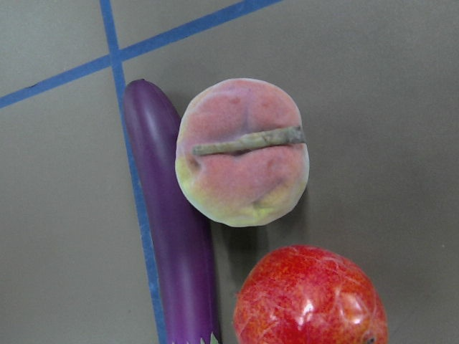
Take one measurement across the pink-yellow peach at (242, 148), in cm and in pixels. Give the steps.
Real span ≈ 7.9 cm
Edges: (242, 78), (242, 226)
Span in pixels = 226 - 78 = 148 px
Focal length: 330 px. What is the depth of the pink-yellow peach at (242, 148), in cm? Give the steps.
Distance = focal length · real span / span in pixels = 330 · 7.9 / 148 = 17.6 cm
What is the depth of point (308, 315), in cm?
14.6
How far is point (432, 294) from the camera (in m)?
0.194
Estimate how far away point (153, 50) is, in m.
0.255
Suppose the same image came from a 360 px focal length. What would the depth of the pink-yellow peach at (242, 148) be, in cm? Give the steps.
Distance = focal length · real span / span in pixels = 360 · 7.9 / 148 = 19.2 cm
